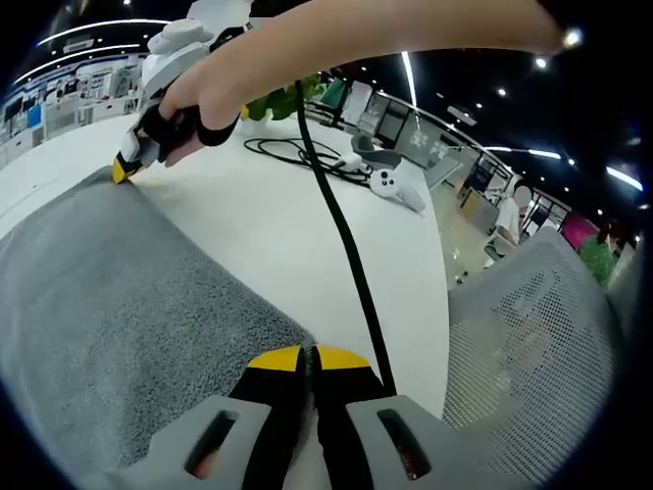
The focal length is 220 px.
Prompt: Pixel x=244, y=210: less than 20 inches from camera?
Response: Yes

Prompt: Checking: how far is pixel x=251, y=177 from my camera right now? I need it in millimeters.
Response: 300 millimeters.

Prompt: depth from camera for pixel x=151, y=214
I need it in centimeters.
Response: Roughly 16.8 centimeters.

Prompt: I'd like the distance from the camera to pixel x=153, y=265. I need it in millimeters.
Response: About 130 millimeters from the camera.

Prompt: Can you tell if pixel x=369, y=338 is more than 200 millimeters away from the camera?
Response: No

